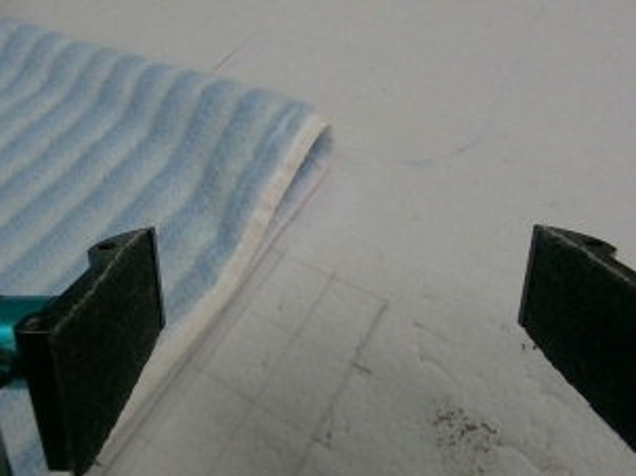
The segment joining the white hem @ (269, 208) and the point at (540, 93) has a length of 137 mm.
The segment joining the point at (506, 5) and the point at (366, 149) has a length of 143 mm.
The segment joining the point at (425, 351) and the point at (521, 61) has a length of 162 mm.
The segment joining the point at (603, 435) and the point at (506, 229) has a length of 69 mm.
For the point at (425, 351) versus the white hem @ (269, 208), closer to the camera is the point at (425, 351).
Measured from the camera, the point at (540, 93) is 210 mm away.
